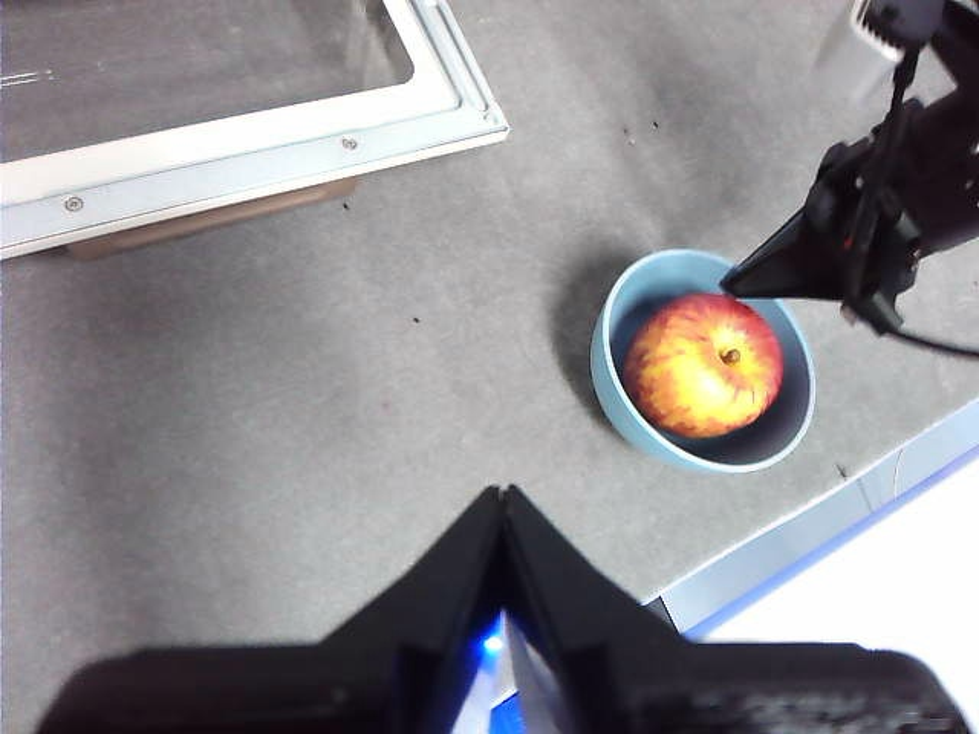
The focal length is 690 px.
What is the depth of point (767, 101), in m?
0.497
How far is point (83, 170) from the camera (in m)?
0.299
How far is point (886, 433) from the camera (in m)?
0.445
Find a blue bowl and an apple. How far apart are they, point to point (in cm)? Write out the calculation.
Blue bowl: at (667, 274), depth ≈ 36.7 cm
Apple: at (701, 375), depth ≈ 33.3 cm
Difference in the image plane ≈ 5.4 cm
Depth difference = 36.7 - 33.3 = 3.4 cm
Distance = sqrt(difference in the image plane^2 + depth difference^2) = sqrt(5.4^2 + 3.4^2) = 6.4 cm
